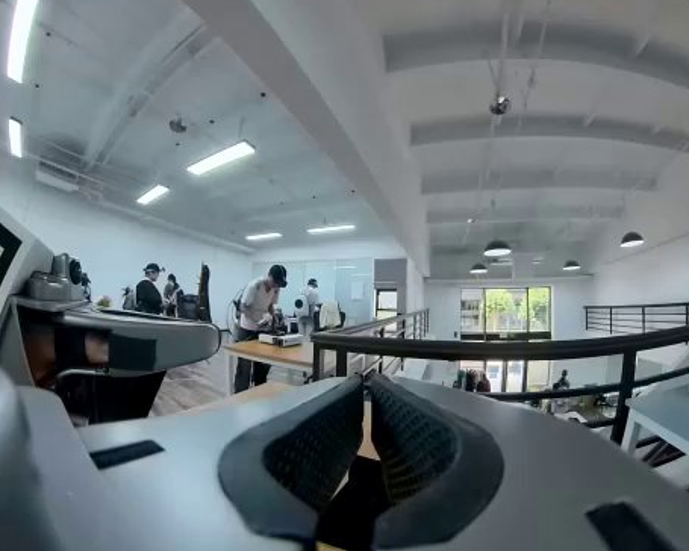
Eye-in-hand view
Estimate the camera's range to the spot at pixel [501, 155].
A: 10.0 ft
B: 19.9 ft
A
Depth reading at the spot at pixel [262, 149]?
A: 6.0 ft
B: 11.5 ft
B
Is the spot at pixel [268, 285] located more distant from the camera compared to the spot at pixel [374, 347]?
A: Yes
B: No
A
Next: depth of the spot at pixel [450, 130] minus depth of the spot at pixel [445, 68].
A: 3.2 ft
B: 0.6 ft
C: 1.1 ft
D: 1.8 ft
A
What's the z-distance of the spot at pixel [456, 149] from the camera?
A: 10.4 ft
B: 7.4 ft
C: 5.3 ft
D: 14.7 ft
A
